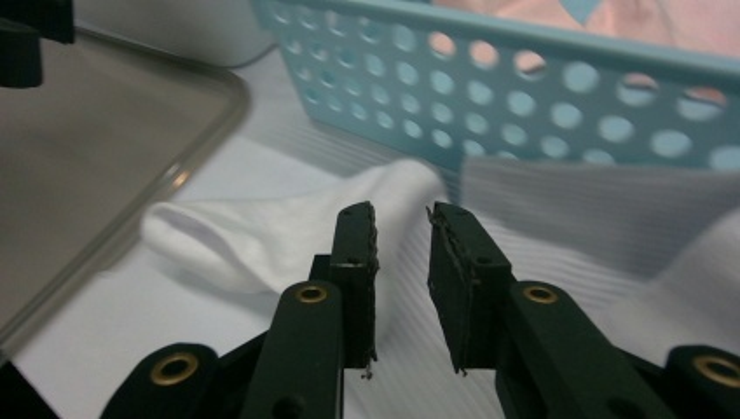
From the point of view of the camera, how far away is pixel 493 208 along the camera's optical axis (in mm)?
161

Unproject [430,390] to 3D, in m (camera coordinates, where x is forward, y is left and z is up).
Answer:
(0.132, -0.021, -0.063)

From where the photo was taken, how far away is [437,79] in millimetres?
142

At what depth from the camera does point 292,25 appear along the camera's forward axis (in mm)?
162

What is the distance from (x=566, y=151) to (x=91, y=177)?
0.805 ft

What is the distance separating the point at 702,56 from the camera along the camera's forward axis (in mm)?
91

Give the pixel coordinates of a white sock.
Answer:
[264, 229]

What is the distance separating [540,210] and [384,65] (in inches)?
3.32

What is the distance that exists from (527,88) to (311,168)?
11.3cm

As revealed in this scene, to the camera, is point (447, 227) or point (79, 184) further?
point (79, 184)

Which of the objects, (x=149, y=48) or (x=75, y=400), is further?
(x=149, y=48)

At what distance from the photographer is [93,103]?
0.260 metres

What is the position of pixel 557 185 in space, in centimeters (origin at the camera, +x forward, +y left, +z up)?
(14.1, -7.0, 0.9)

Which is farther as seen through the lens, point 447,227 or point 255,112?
point 255,112

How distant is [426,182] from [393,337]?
0.062 meters

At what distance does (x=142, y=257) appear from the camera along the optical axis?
0.595 ft

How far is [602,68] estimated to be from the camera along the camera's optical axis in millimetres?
105

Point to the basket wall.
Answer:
(526, 89)

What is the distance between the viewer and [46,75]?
0.290 meters
